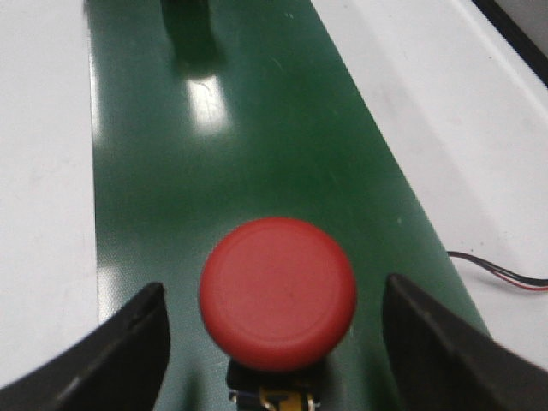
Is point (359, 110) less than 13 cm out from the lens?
no
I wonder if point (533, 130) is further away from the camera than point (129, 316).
yes
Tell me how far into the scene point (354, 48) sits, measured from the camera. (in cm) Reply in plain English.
From where the picture was taken, point (354, 48) is about 36.4 cm away.
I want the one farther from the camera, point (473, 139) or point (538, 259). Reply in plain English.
Depth comparison of point (473, 139) and point (538, 259): the farther is point (473, 139).
